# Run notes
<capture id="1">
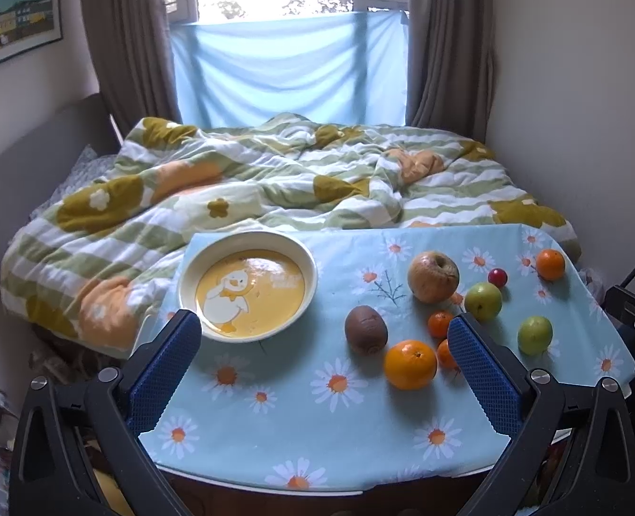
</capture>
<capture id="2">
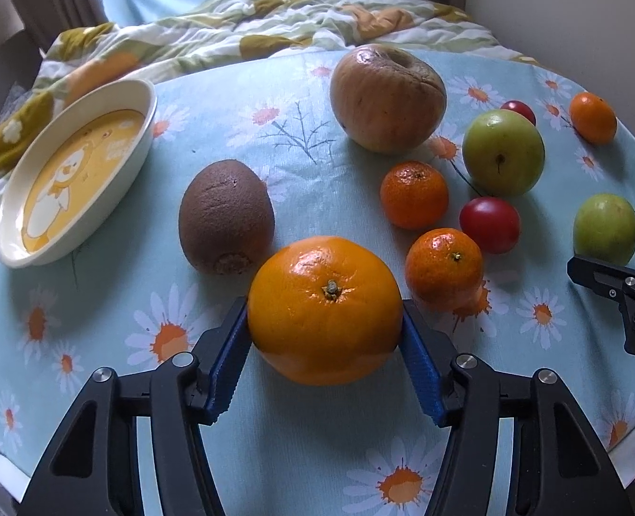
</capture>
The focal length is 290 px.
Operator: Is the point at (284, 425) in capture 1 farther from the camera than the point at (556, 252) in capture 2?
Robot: yes
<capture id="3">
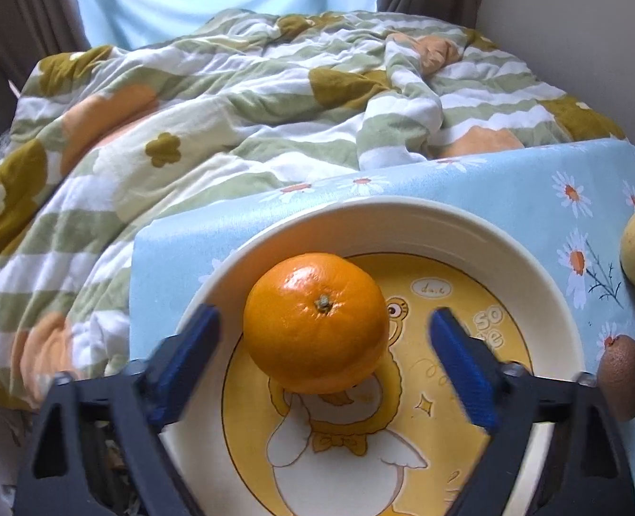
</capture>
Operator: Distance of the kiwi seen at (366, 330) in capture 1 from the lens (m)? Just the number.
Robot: 0.323
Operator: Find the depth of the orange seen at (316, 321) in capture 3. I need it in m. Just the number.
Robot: 0.095
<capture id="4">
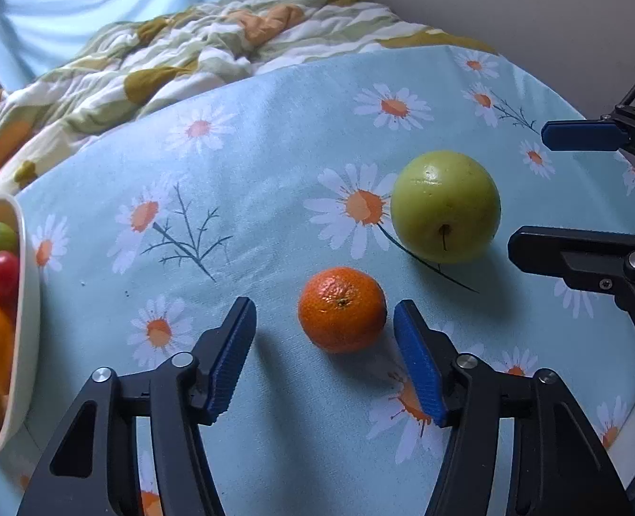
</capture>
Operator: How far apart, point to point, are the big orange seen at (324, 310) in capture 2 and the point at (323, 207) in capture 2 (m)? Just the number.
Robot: 0.085
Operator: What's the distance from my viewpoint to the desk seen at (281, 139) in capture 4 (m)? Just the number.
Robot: 0.177
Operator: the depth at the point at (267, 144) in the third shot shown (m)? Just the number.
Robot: 0.442
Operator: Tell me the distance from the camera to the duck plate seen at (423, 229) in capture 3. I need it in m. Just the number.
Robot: 0.142
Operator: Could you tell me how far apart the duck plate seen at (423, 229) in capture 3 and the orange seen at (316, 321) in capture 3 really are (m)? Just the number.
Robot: 0.080
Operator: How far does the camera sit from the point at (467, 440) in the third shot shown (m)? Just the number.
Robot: 0.110
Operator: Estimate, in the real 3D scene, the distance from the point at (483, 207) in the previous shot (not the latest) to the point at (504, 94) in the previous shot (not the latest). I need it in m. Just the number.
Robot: 0.622
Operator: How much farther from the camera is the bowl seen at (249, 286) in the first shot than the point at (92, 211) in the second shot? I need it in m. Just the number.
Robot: 0.278
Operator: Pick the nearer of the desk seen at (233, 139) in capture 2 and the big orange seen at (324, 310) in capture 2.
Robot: big orange
